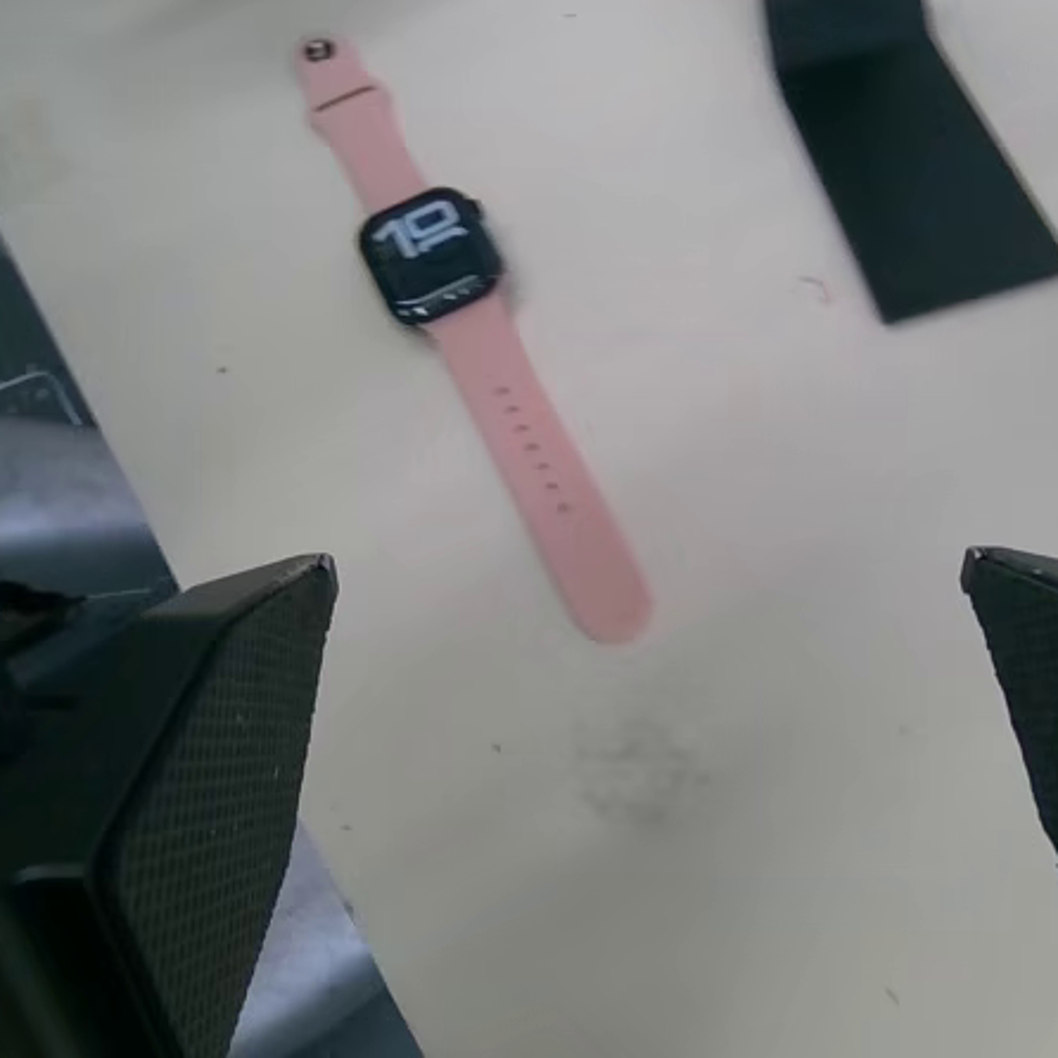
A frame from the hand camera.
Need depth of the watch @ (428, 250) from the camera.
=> Roughly 26.5 centimetres
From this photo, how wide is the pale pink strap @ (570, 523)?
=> Roughly 2.0 centimetres
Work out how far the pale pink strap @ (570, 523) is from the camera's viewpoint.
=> Roughly 24.0 centimetres
